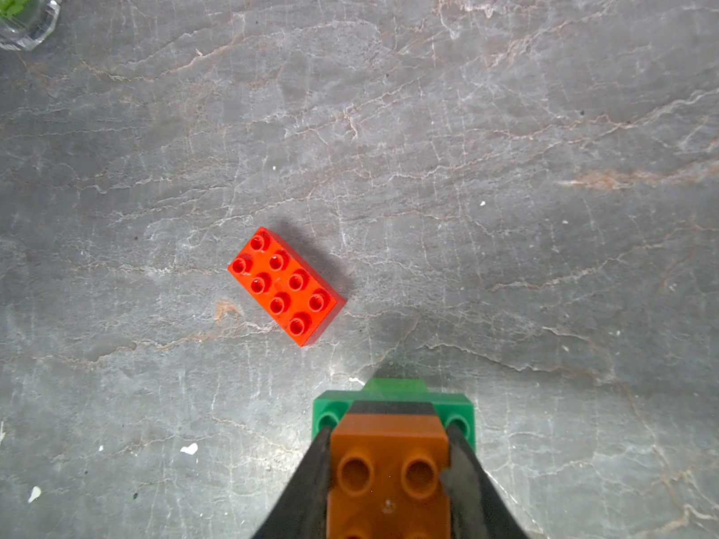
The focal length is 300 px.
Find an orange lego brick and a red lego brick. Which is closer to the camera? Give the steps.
Orange lego brick: at (390, 450), depth ≈ 8.1 cm
Red lego brick: at (285, 285), depth ≈ 17.2 cm
Compare the depths: 8.1 < 17.2
Closer to the camera: orange lego brick
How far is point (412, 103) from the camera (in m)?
0.19
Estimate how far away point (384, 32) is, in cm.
20.3
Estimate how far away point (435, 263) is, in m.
0.18
